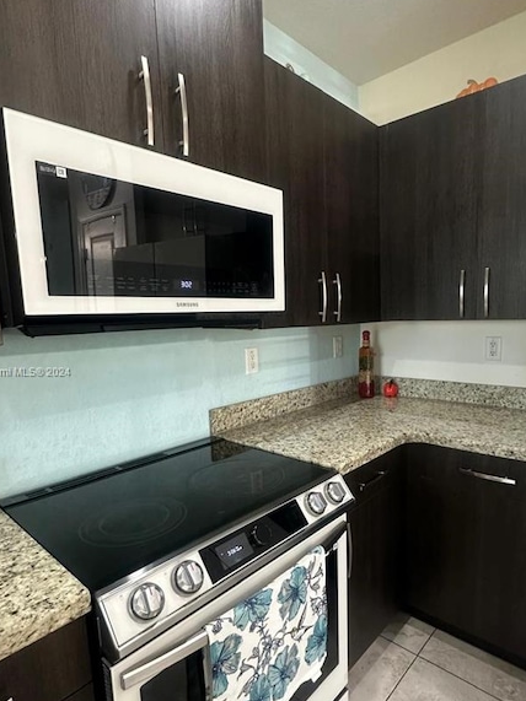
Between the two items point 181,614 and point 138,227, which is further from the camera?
point 138,227

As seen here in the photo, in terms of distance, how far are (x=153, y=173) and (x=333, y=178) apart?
0.90 m

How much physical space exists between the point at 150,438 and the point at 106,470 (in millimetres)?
185

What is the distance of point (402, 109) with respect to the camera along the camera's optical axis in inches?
87.9

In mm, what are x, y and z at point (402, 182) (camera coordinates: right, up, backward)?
(629, 743, -1919)

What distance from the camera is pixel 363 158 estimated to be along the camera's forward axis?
75.4 inches

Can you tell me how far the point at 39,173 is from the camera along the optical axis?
93 centimetres

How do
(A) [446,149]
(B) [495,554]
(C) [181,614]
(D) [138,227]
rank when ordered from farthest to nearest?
(A) [446,149], (B) [495,554], (D) [138,227], (C) [181,614]

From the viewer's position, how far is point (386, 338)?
2383mm

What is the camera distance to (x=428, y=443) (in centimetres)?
164

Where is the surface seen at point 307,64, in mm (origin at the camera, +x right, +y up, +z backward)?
(225, 1349, -2120)

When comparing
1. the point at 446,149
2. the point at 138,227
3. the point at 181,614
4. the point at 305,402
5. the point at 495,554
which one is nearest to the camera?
the point at 181,614

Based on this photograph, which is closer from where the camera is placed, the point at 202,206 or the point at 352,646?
the point at 202,206

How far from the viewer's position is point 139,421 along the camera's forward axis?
60.4 inches

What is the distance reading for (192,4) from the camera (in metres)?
1.20

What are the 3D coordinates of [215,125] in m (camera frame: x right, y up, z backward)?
(-0.12, 0.62, -1.25)

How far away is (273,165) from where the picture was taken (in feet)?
4.93

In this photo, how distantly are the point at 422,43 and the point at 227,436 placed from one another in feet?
6.51

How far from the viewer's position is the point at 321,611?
46.4 inches

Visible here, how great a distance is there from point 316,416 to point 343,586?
77 cm

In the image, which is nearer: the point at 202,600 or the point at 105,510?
the point at 202,600

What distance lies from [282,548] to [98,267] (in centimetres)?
80

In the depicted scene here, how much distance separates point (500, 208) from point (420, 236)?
0.34m
